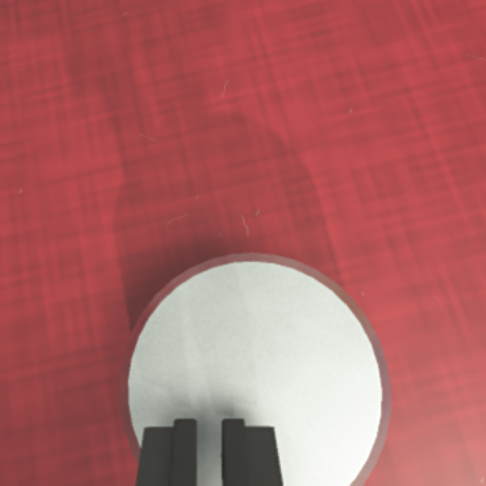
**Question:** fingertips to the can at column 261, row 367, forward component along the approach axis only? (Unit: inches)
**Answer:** Approx. 0.8 inches

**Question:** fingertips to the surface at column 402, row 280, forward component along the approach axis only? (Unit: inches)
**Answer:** Approx. 2.5 inches

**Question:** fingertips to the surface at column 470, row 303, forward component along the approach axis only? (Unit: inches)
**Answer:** Approx. 2.2 inches

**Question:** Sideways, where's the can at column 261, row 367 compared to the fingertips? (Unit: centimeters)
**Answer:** Right 1.6 centimeters

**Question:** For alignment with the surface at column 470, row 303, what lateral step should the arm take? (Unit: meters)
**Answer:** Right 0.100 meters

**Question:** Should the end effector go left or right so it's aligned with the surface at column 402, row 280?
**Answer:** Right

